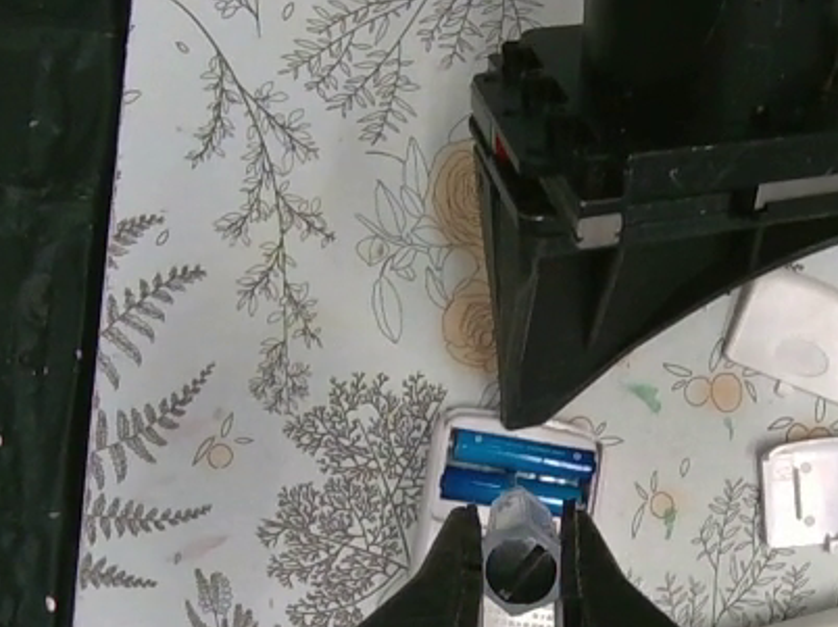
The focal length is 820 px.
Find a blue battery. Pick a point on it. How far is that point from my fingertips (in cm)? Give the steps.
Where the fingertips would meet: pixel (526, 527), depth: about 14.9 cm
Blue battery: pixel (476, 448), depth: about 25.3 cm
Forward = object depth - fingertip depth = 25.3 - 14.9 = 10.4 cm
Right of the fingertips: about -1.7 cm
Down from the fingertips: about -1.1 cm
Distance = sqrt(forward^2 + right^2 + down^2) = sqrt(10.4^2 + (-1.7)^2 + (-1.1)^2) = 10.6 cm
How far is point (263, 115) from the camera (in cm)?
24.9
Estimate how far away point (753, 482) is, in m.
0.272
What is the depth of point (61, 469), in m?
0.245
